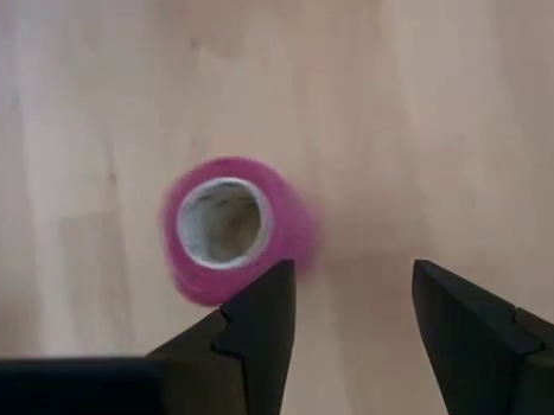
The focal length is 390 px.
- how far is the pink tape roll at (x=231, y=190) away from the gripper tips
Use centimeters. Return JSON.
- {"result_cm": 5.6}
